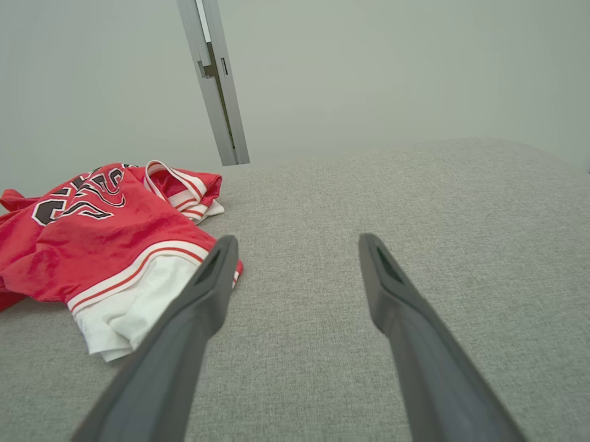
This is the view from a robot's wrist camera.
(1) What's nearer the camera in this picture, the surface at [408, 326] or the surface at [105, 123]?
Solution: The surface at [408, 326] is the nearer one.
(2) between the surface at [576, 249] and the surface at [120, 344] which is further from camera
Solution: The surface at [576, 249] is the more distant one.
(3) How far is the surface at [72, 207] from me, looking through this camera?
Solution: 0.279 metres or so.
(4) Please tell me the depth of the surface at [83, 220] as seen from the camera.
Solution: Looks like 0.265 metres.
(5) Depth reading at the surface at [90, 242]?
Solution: I'd estimate 0.261 metres.
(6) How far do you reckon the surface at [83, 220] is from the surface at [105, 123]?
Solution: 0.608 metres
